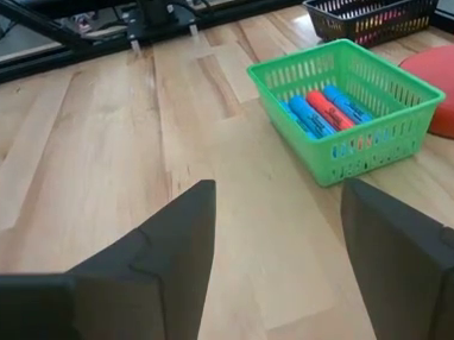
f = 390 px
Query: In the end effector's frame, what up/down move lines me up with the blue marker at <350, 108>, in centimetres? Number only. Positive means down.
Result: 5
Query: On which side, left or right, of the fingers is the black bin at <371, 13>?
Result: right
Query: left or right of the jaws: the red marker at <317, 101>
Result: right
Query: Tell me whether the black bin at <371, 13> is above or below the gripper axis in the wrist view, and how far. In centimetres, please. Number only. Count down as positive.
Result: -2
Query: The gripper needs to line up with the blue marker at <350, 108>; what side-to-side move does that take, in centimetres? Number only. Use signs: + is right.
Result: 9
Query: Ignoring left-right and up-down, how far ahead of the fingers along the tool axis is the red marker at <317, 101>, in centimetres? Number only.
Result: 27
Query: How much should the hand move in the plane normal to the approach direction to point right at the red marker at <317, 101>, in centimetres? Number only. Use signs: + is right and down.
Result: (6, 5)
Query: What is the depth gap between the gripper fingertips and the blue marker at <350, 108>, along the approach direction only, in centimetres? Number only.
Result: 25
